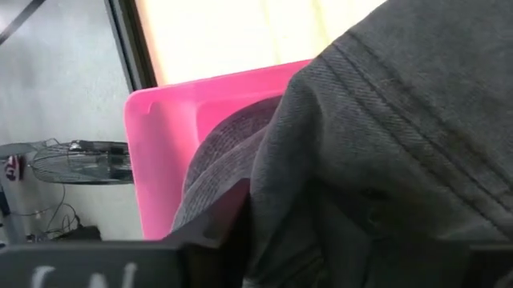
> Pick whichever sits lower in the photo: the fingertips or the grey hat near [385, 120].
The fingertips are lower in the photo.
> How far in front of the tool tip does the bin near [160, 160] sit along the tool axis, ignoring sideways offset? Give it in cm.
Approximately 9.9 cm.
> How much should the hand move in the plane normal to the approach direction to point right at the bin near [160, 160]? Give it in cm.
It's 9.1 cm to the left and 2.8 cm down.
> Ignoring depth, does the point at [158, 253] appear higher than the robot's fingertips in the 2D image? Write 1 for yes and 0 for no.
0.
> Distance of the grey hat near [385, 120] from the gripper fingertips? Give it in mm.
52 mm away.
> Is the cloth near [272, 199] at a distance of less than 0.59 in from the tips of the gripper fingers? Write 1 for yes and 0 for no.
0
